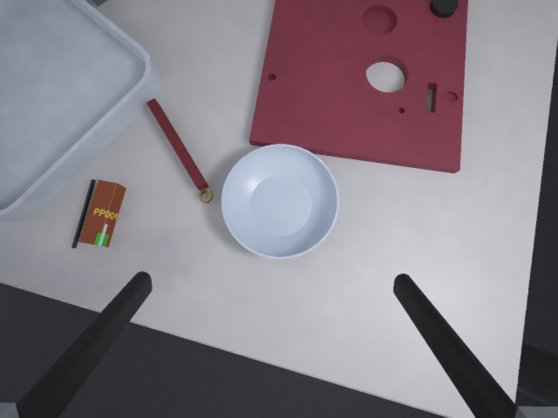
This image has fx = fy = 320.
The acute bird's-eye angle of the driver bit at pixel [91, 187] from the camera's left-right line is 81°.
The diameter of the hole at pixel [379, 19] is 4cm.
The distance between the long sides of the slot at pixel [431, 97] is 1cm.
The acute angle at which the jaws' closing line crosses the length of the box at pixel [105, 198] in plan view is 79°.
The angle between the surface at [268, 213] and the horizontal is 0°.
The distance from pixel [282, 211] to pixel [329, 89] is 13cm.
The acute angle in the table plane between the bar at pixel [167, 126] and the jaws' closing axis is 57°.
